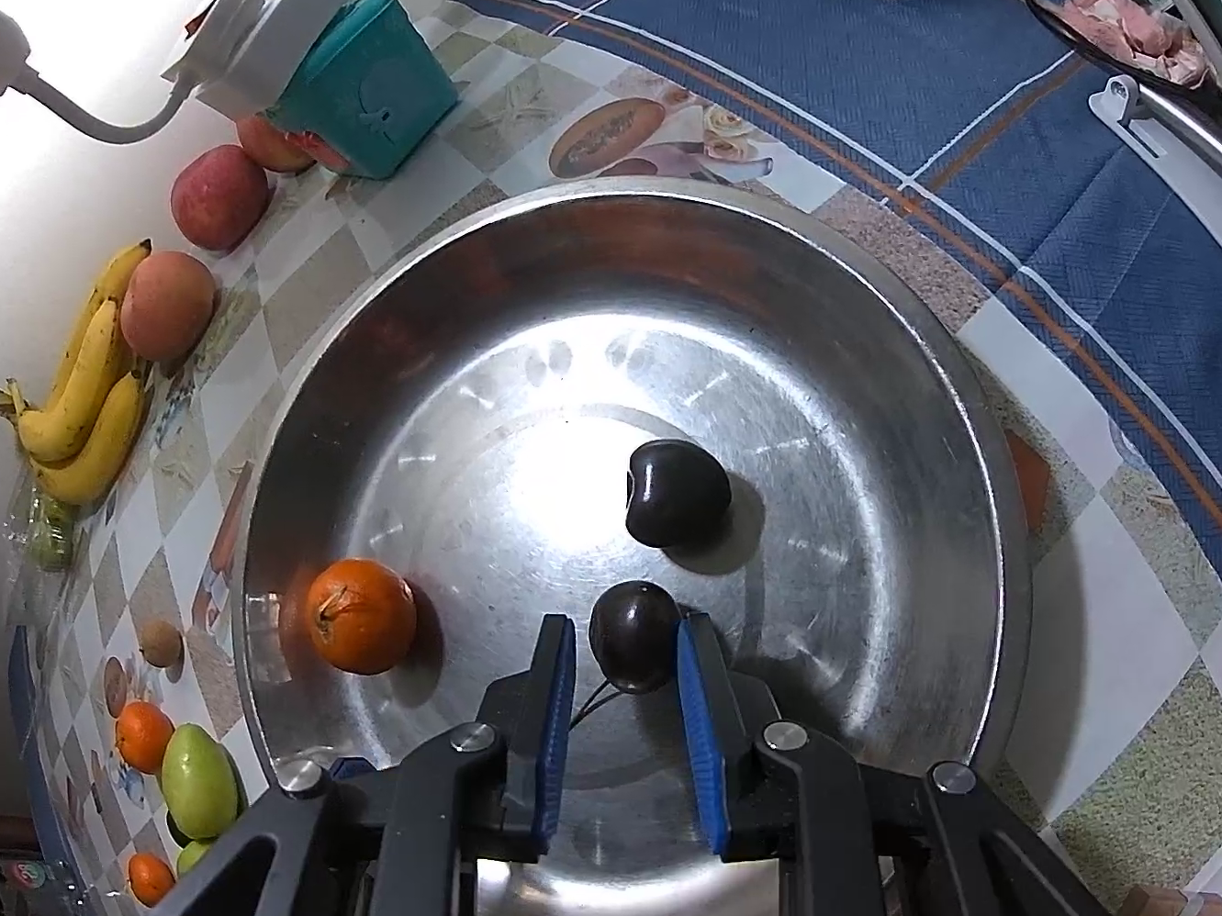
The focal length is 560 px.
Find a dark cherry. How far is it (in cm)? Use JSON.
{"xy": [677, 483], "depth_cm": 13.3}
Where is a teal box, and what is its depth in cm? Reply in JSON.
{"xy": [371, 90], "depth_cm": 20.0}
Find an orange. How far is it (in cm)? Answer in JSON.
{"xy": [360, 603], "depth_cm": 14.9}
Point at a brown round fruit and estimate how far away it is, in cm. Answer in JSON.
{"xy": [162, 644], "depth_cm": 20.6}
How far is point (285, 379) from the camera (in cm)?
22.6
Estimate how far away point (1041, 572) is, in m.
0.12
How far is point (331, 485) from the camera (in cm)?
18.5
